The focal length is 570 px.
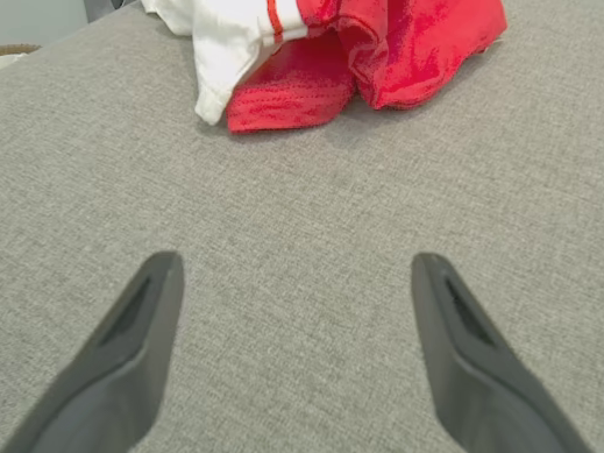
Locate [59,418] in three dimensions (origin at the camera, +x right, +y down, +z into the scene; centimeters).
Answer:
(-2.9, 2.3, 6.7)

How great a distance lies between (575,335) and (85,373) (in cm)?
16.3

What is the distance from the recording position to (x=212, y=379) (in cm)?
17.5

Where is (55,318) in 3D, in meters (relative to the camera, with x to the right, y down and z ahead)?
(-0.082, 0.031, 0.186)

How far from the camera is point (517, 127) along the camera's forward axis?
0.26 meters

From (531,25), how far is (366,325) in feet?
0.80

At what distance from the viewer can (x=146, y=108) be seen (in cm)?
25.8

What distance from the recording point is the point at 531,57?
306 millimetres

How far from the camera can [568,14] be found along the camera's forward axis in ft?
1.17

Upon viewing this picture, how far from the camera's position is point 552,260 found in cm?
20.6

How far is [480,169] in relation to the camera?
0.24 metres

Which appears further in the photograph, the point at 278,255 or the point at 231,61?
the point at 231,61

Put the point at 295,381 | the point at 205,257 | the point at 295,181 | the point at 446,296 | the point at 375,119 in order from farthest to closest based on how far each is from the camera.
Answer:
the point at 375,119 > the point at 295,181 > the point at 205,257 > the point at 295,381 > the point at 446,296

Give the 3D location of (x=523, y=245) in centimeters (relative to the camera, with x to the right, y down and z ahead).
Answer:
(8.1, 0.7, 21.0)

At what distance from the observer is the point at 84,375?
7.4cm

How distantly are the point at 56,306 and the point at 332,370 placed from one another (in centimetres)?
9.5

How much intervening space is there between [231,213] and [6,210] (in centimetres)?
8.7

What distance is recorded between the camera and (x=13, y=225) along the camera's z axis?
0.21m

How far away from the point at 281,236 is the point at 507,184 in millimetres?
96

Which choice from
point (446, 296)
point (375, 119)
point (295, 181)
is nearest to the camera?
point (446, 296)

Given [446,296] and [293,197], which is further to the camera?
[293,197]

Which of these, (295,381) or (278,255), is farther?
(278,255)

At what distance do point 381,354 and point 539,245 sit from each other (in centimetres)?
7.7
